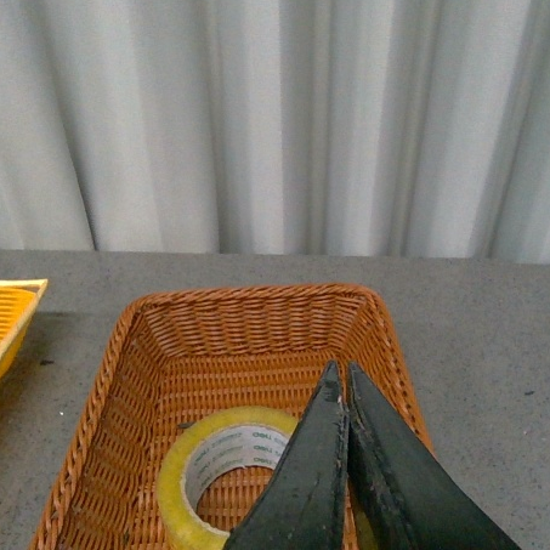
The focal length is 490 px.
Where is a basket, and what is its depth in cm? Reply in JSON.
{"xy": [190, 355], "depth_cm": 47.0}
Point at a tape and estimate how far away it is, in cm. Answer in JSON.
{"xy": [231, 440], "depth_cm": 34.5}
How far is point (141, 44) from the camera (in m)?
0.509
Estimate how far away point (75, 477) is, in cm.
30.4
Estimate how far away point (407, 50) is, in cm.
54.0
